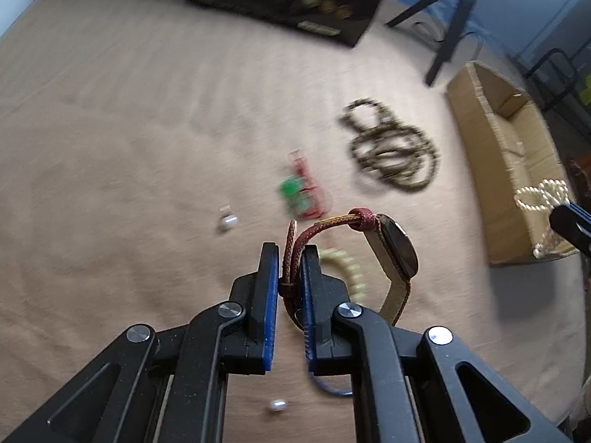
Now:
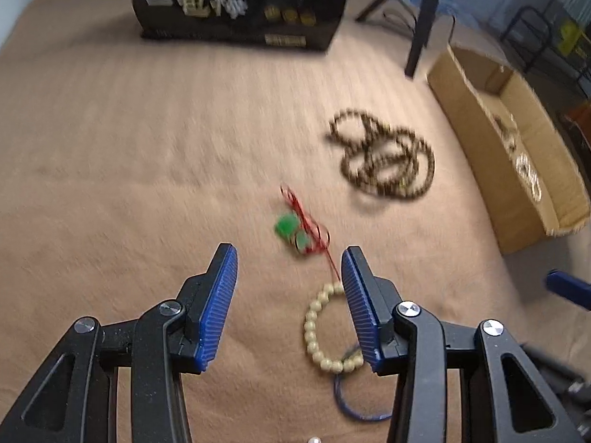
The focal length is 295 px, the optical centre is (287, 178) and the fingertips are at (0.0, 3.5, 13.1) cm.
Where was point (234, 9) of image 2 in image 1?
out of view
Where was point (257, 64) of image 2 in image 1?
[289, 43]
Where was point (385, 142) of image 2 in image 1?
[394, 136]
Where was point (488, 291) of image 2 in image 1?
[469, 294]
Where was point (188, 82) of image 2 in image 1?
[223, 47]
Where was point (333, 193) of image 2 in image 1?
[339, 169]
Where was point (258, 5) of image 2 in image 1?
out of view
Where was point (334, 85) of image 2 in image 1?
[356, 76]
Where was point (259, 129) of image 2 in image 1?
[281, 99]
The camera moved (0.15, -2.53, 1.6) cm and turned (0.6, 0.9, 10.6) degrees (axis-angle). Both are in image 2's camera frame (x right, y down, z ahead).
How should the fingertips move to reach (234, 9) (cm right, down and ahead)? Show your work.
Match in image 1: out of view, so can't triangulate
Estimated depth: about 27.8 cm
Right of the camera: about -5.7 cm
Down from the camera: about -18.3 cm
From the fingertips = (right, down, depth) - fingertips = (-5.7, -18.3, 27.8) - (0.0, 3.5, 13.1) = (-5.7, -21.8, 14.7) cm
Would the fingertips close on that exact spot? no
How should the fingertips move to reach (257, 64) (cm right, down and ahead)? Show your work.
Match in image 1: (289, 43)
Lens distortion: too large to triangulate
Estimated depth: about 30.0 cm
Right of the camera: about -3.2 cm
Down from the camera: about -12.3 cm
From the fingertips = (right, down, depth) - fingertips = (-3.2, -12.3, 30.0) - (0.0, 3.5, 13.1) = (-3.2, -15.8, 16.9) cm
Would the fingertips close on that exact spot? no
